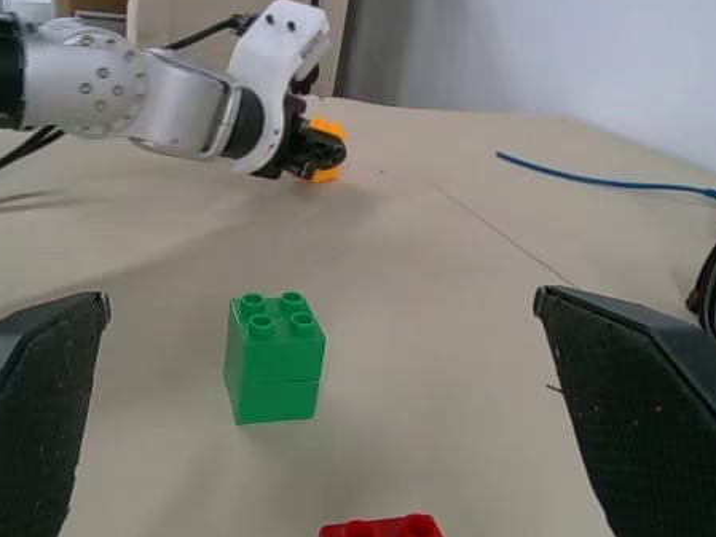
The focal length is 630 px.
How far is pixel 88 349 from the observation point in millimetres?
92

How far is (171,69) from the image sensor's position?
34.2cm

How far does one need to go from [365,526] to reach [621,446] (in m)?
0.100

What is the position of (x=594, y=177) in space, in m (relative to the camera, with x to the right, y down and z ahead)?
(0.244, -0.095, 0.677)

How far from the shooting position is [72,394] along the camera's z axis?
84 millimetres

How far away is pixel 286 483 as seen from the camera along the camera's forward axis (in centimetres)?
22.7

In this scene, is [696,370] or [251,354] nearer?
[696,370]

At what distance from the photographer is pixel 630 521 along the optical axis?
8.1 cm

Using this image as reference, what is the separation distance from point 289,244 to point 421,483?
0.199 meters

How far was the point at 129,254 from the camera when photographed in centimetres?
35.1

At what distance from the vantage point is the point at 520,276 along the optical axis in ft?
1.392

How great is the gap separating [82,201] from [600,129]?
2.551ft

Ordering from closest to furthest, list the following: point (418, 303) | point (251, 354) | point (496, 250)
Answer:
point (251, 354) → point (418, 303) → point (496, 250)

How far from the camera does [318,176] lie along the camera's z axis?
508mm

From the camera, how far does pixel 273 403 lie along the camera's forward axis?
0.251 m

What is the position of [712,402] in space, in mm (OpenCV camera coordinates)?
(37, 14, 69)

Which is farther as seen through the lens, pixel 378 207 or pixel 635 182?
pixel 635 182

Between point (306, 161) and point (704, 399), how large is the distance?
41.3cm

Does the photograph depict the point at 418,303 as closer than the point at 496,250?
Yes

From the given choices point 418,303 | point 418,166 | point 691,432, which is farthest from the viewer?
point 418,166

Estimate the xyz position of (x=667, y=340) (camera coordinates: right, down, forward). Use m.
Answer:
(0.037, 0.008, 0.078)

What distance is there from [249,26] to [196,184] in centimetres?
11.9

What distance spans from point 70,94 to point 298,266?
0.517 feet
